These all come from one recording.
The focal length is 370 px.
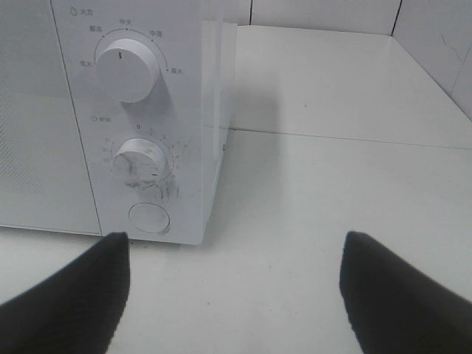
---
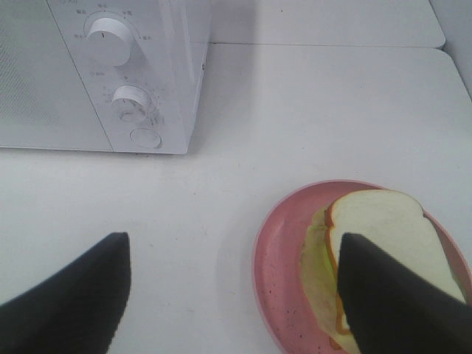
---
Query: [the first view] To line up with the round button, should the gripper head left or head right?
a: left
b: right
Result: a
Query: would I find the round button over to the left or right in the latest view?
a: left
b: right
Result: a
